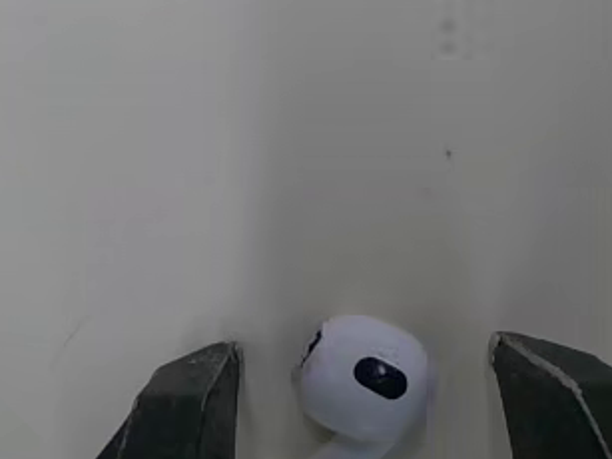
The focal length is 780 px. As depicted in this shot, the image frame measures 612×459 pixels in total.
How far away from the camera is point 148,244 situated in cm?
10.1

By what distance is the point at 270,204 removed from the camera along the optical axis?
3.97 inches

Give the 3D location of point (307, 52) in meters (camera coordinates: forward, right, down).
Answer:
(0.099, 0.000, -0.022)

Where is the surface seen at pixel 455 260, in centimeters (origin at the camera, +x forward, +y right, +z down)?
(10.2, 2.0, 0.4)

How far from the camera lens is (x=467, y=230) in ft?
0.335

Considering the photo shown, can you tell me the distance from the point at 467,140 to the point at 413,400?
0.111 feet

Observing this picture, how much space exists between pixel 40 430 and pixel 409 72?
6.8 cm

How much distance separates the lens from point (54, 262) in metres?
0.101

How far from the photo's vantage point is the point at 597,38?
100 mm

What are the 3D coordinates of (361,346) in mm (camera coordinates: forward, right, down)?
(97, 7, 15)

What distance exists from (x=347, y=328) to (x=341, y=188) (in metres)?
0.018

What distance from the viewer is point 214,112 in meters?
0.100

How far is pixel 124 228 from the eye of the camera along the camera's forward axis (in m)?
0.101

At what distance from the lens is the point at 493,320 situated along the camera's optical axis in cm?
10.3

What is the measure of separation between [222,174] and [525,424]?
0.156 feet

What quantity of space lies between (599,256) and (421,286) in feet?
0.079

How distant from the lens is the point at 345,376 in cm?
9.6

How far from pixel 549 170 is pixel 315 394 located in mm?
42
